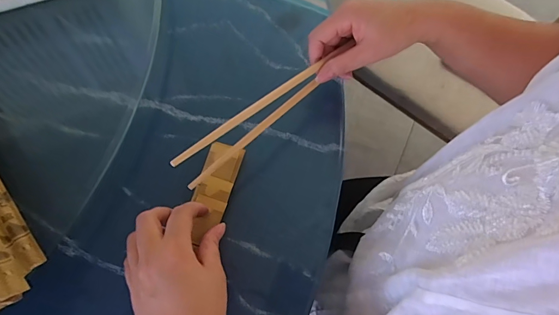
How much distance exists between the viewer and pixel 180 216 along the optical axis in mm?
295

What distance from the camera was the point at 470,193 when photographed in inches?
9.90

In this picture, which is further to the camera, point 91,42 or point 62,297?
point 91,42

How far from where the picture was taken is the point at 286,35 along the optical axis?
1.464 ft

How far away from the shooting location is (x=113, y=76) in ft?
1.785

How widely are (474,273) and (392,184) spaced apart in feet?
0.974

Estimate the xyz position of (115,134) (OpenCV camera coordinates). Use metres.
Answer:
(-0.177, -0.025, 0.391)

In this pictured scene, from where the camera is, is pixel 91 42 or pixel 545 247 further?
pixel 91 42

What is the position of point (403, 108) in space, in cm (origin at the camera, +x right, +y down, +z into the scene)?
(27.7, -11.0, 80.8)

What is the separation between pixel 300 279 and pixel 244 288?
53 mm

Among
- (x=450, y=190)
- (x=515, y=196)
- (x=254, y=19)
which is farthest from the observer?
(x=254, y=19)

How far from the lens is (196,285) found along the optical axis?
0.870 feet

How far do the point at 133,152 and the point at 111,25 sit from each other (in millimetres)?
203

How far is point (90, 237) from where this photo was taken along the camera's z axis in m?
0.355

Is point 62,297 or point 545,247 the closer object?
point 545,247

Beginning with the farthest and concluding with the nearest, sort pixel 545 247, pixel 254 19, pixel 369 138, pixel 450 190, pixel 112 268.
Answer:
pixel 369 138, pixel 254 19, pixel 112 268, pixel 450 190, pixel 545 247

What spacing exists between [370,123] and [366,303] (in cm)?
97.9

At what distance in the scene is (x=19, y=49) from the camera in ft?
1.500

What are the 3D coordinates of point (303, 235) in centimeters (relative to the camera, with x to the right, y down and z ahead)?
(2.3, 7.7, 35.6)

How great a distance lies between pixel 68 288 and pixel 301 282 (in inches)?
9.72

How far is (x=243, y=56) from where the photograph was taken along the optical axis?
0.435 m

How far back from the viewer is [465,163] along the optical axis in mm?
273

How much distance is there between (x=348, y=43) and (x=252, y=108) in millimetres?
129
